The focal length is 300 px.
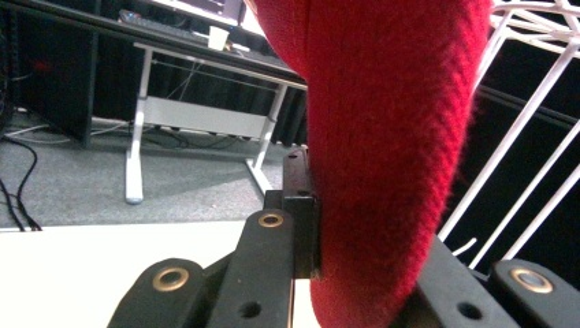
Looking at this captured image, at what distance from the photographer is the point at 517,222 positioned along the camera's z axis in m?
1.049

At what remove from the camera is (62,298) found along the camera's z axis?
32.8 cm

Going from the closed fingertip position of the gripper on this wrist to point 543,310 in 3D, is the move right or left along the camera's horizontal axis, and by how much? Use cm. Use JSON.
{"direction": "right", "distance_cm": 3.4}

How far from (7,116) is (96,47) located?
0.692 m

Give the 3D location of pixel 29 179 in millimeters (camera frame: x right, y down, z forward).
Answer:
(-1114, 66, 1258)

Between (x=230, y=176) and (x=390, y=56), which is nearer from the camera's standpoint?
(x=390, y=56)

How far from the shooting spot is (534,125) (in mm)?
1049

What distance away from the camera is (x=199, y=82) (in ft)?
5.848

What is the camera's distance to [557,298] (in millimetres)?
54

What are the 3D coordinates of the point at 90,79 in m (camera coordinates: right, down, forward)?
(-0.866, -0.367, 1.280)

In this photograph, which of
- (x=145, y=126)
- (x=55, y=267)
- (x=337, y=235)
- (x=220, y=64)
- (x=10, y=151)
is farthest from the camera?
(x=145, y=126)

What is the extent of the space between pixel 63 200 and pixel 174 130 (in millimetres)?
993

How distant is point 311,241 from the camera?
0.280 feet

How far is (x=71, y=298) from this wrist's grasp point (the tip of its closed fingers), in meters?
0.366

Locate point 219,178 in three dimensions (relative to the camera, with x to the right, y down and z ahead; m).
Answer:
(-0.424, 0.084, 1.787)

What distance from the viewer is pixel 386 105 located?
5.5cm

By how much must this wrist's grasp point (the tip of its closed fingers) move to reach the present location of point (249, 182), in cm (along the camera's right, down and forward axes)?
(-26.3, 10.6, 175.1)

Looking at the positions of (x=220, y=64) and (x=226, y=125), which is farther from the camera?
(x=226, y=125)

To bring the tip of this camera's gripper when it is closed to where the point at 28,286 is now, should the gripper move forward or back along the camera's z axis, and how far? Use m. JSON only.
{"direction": "forward", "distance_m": 0.214}

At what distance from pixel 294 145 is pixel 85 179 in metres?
1.602

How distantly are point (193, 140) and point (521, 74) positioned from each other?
6.116 ft

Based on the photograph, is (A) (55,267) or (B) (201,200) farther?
(B) (201,200)

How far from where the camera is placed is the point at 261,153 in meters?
1.953

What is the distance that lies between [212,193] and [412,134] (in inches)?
64.88

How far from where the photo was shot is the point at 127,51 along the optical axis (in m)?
1.668

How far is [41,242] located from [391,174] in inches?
18.81

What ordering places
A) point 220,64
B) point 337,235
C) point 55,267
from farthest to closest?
point 220,64
point 55,267
point 337,235
